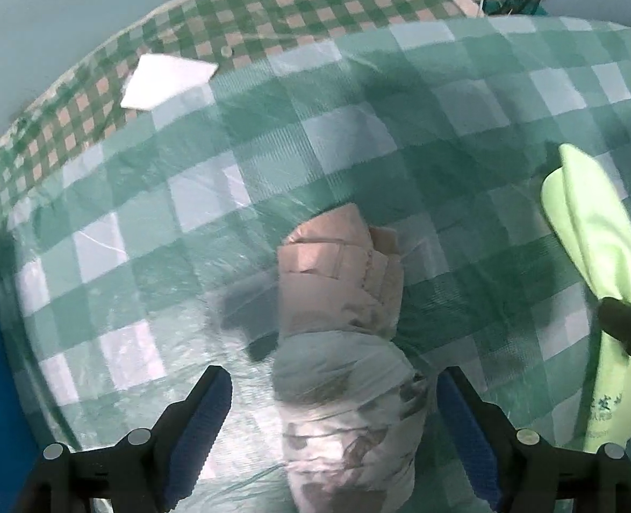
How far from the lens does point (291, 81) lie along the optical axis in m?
0.15

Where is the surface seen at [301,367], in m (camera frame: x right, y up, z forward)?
(-0.005, -0.036, 0.104)

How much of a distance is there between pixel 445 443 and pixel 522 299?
0.08 metres

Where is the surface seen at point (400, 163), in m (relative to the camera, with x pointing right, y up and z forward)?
(0.039, 0.044, 0.146)

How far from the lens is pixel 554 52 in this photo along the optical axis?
14.4cm

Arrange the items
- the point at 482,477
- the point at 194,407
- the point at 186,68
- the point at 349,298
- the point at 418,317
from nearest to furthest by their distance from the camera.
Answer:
the point at 482,477 → the point at 194,407 → the point at 349,298 → the point at 418,317 → the point at 186,68

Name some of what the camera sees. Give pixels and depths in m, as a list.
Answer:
- bench [496,135]: 0.144 m

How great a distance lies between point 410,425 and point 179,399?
0.364 feet

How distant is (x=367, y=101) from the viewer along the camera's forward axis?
0.15 meters

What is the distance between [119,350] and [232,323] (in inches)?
2.71

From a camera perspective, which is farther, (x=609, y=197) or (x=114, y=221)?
(x=114, y=221)

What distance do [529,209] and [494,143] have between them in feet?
0.12

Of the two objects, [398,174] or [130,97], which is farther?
[130,97]

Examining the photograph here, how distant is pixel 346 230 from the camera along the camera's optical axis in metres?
0.12

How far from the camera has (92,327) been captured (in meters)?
0.15

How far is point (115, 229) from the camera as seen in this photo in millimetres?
151

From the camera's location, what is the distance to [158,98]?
19.60 inches

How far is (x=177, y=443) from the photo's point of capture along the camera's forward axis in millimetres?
68
